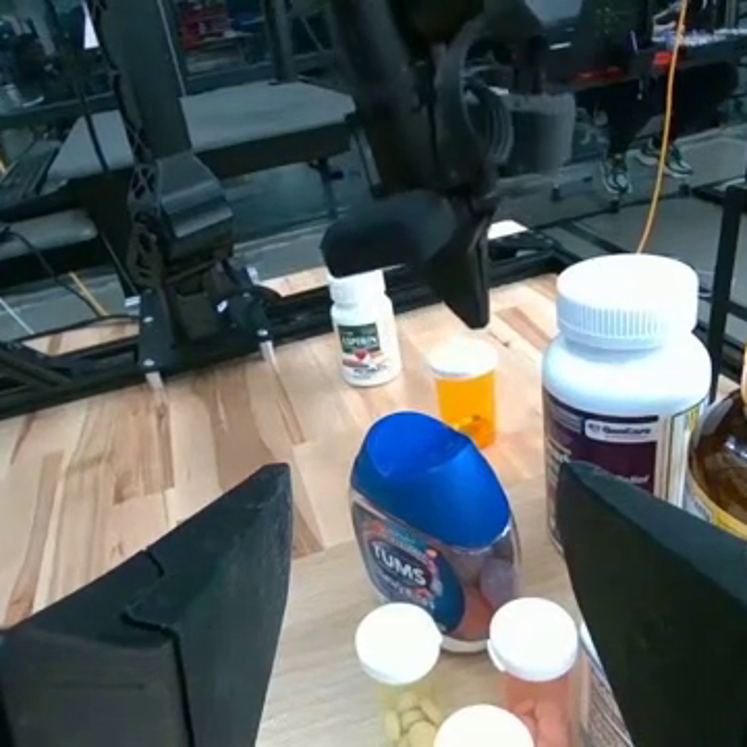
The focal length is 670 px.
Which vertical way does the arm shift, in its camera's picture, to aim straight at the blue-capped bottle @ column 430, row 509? down
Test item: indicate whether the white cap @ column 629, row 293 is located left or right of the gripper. right
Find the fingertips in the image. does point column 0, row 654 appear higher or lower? lower
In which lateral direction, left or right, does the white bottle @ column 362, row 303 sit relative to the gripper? left
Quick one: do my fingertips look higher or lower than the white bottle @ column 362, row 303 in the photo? lower
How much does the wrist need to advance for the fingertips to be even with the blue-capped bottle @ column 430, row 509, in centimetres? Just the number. 10.4
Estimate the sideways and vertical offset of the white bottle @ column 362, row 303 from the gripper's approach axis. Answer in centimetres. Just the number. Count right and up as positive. (-1.9, -7.2)
